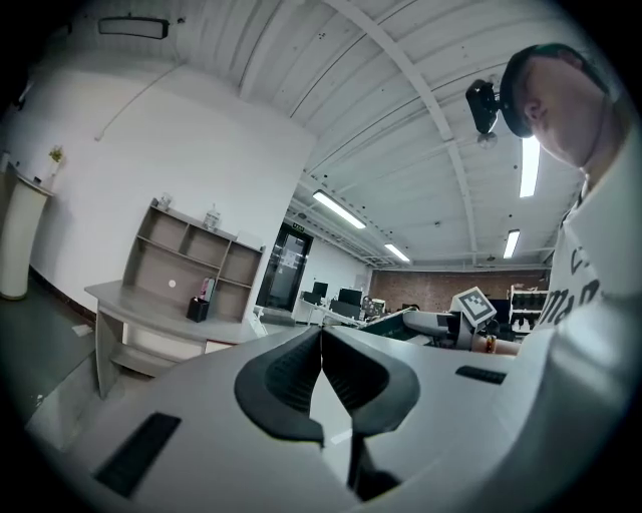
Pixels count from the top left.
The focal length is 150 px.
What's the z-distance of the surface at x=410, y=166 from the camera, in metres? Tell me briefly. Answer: 1.75m or so.
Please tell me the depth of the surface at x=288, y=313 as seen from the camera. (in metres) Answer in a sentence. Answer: It's about 4.24m away.
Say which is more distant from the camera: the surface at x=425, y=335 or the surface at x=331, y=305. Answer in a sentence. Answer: The more distant is the surface at x=331, y=305.
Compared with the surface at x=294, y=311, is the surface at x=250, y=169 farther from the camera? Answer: no
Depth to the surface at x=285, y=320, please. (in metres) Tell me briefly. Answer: 3.99m or so.
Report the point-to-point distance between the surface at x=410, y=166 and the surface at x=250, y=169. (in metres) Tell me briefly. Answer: Around 2.02m, point to point.
